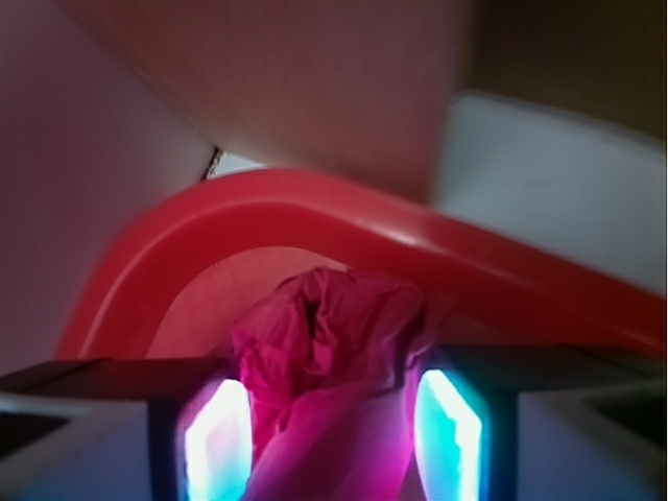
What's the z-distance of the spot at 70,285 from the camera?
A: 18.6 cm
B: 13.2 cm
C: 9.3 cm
C
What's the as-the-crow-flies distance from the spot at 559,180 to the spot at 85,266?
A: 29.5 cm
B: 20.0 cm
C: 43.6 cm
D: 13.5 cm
D
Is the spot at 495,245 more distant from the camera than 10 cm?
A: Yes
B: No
B
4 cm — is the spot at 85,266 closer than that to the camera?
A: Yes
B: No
B
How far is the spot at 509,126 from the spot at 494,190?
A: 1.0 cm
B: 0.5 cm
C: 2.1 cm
C
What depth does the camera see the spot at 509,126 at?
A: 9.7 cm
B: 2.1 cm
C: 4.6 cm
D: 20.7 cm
A
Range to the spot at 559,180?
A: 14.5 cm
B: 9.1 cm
B
